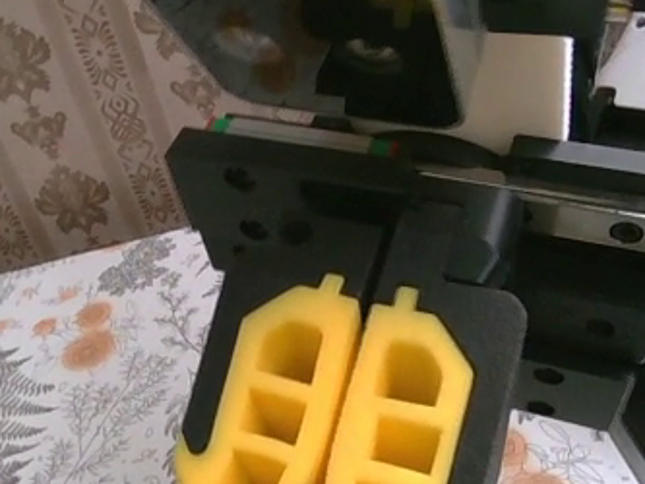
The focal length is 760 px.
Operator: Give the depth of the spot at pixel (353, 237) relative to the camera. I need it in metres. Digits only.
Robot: 0.138
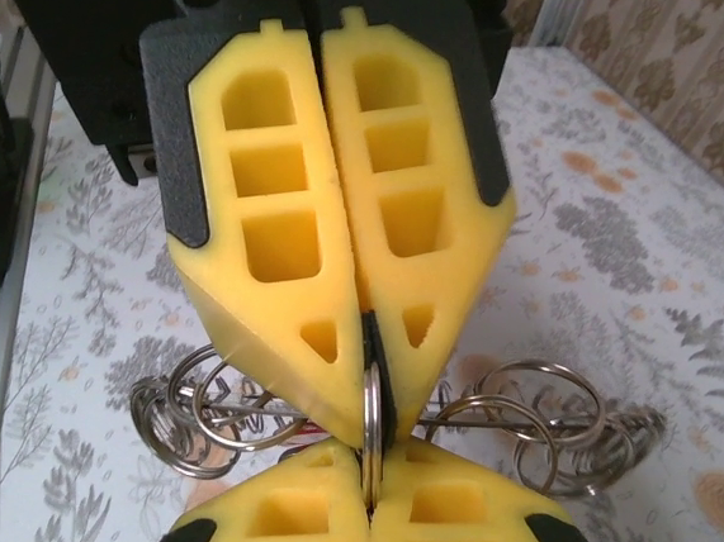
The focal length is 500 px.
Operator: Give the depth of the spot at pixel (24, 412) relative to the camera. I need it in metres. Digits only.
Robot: 0.301
